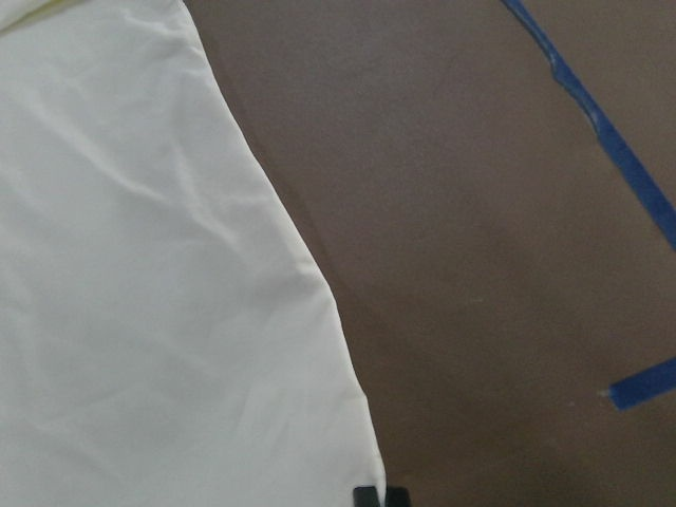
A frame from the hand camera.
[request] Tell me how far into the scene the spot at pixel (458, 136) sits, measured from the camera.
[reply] 23.9 centimetres
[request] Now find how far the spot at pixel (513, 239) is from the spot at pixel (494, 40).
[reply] 11.0 centimetres
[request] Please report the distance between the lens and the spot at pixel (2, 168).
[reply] 28.4 centimetres
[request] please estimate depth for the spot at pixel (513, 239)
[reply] 21.8 centimetres
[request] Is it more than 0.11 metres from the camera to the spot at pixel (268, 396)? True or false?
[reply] true
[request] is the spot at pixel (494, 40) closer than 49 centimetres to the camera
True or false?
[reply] true
